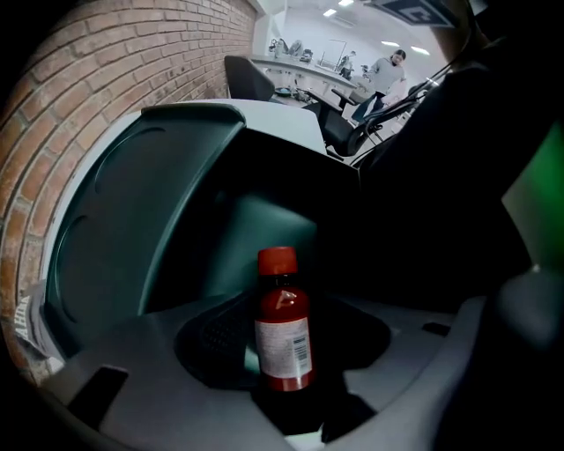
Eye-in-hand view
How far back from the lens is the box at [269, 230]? Roughly 5.8 in.
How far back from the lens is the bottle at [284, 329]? Roughly 2.7 in.
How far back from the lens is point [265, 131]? Roughly 8.0 in.
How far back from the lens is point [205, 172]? Roughly 3.1 in.
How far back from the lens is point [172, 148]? Roughly 3.1 in.
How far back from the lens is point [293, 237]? Roughly 5.9 in.
